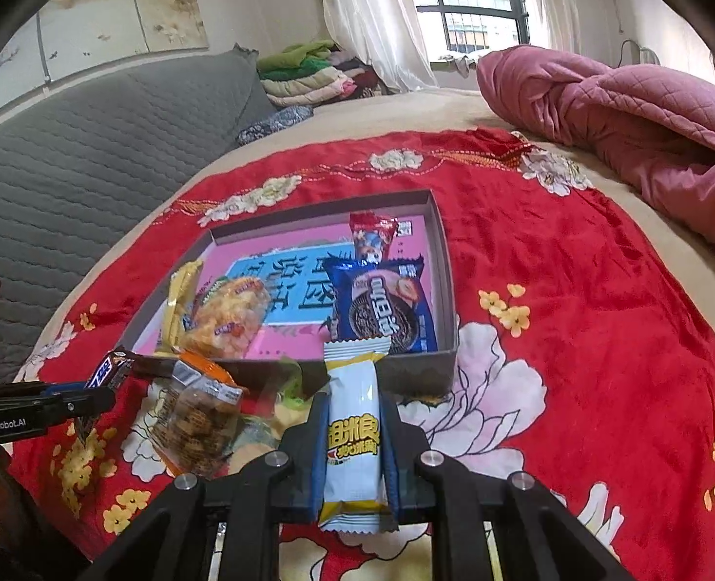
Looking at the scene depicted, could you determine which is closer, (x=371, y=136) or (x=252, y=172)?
(x=252, y=172)

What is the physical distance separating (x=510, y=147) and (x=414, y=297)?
0.41 m

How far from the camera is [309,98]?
1580mm

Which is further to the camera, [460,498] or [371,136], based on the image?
[371,136]

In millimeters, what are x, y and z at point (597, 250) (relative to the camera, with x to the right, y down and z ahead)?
(247, -50, 235)

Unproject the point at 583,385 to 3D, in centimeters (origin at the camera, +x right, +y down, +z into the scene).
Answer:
(14.0, 5.4, 13.9)

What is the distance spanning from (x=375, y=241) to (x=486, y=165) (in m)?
0.32

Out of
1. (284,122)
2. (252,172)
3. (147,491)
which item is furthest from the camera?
(284,122)

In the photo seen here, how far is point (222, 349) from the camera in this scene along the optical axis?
7.74 inches

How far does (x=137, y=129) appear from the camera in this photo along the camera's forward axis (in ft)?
2.26

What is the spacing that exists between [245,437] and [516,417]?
16.6cm

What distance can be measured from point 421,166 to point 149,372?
463mm

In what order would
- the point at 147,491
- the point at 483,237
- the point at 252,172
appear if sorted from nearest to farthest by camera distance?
the point at 147,491, the point at 483,237, the point at 252,172

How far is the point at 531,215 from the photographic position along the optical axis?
295 mm

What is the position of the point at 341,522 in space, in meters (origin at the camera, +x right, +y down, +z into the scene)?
(-0.005, 0.075, 0.076)

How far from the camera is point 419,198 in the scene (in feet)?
1.06

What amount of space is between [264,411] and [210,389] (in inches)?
1.44

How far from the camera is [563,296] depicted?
0.680ft

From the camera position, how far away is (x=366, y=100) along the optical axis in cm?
142.8

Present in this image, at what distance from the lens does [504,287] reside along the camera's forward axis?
22.4cm

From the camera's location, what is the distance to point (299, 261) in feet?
1.01

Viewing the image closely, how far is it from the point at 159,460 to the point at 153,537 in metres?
0.17

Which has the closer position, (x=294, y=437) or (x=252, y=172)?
(x=294, y=437)
